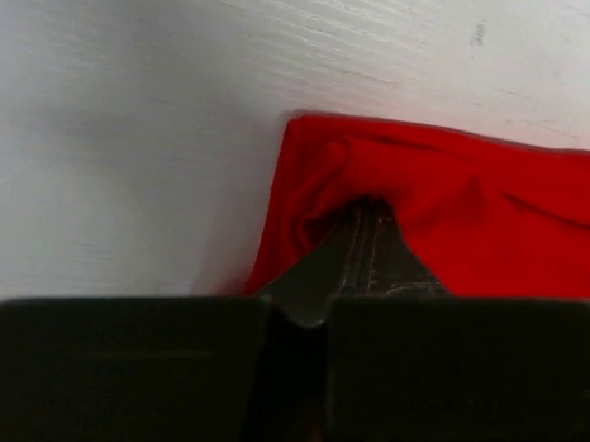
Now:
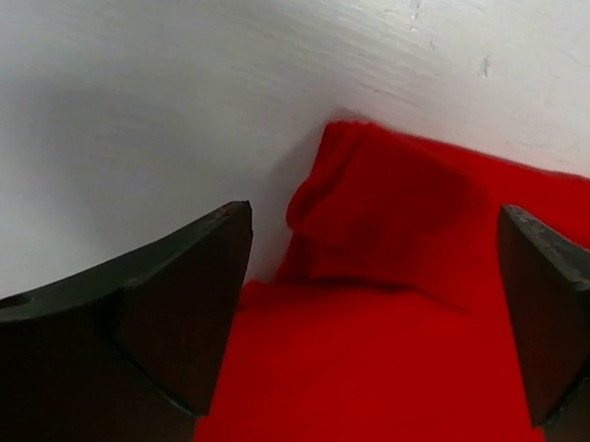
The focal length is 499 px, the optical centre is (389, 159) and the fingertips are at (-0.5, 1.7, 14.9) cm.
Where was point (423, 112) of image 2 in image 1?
[402, 92]
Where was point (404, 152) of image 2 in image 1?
[382, 141]
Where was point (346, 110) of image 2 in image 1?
[308, 97]
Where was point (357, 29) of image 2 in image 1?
out of view
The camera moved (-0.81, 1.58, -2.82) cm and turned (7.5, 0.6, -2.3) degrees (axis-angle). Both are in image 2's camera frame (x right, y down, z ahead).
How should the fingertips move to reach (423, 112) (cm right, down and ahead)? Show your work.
Same point in image 1: (402, 92)
Lens distortion: small
Corrected for the turn = (402, 92) rotated by (-7.5, -0.6, 2.3) degrees = (398, 158)
Parallax in y = 158 - 112 = 46 px
Pixels from centre = 158 - 159 = -1 px
Depth = (focal length * move down - pixels from centre * move ahead) / parallax = (499 * 1.58 - (-1) * (-2.82)) / 46 = (788.42 - 2.82) / 46 = 785.6 / 46 = 17.1 cm
Right of the camera = (x - centre x) * depth / focal length = (423 - 389) * 17.1 / 499 = 1.2 cm
Down from the camera = (y - centre y) * depth / focal length = (112 - 159) * 17.1 / 499 = -1.6 cm
Offset = (right, down, depth) - fingertips = (1.2, -1.6, 17.1) - (-0.5, 1.7, 14.9) = (1.7, -3.3, 2.2) cm
Between the fingers? no
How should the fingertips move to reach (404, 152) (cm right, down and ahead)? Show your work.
Same point in image 1: (382, 141)
Lens distortion: small
Corrected for the turn = (382, 141) rotated by (-7.5, -0.6, 2.3) degrees = (376, 206)
Parallax in y = 206 - 152 = 54 px
Pixels from centre = 206 - 159 = 47 px
Depth = (focal length * move down - pixels from centre * move ahead) / parallax = (499 * 1.58 - 47 * (-2.82)) / 54 = (788.42 - (-132.54)) / 54 = 920.96 / 54 = 17.1 cm
Right of the camera = (x - centre x) * depth / focal length = (404 - 389) * 17.1 / 499 = 0.5 cm
Down from the camera = (y - centre y) * depth / focal length = (152 - 159) * 17.1 / 499 = -0.2 cm
Offset = (right, down, depth) - fingertips = (0.5, -0.2, 17.1) - (-0.5, 1.7, 14.9) = (1.0, -1.9, 2.2) cm
Between the fingers? no
